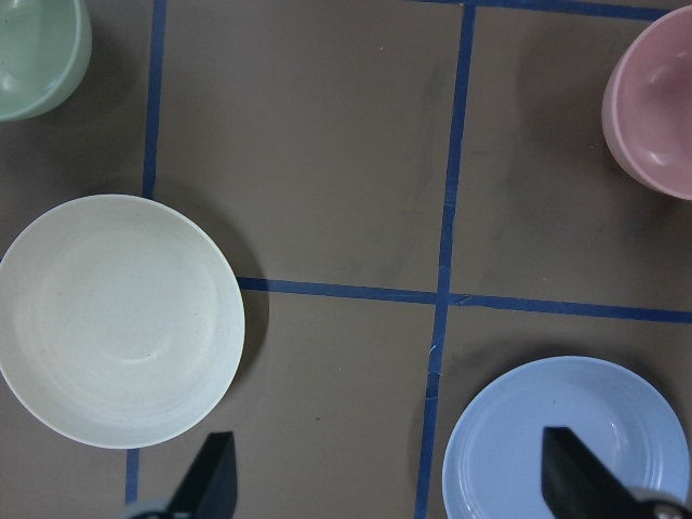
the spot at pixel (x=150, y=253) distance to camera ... 406 mm
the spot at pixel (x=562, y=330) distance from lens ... 420 mm
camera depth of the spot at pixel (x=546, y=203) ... 411 mm
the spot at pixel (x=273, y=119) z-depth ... 406 mm
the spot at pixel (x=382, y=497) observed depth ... 431 mm
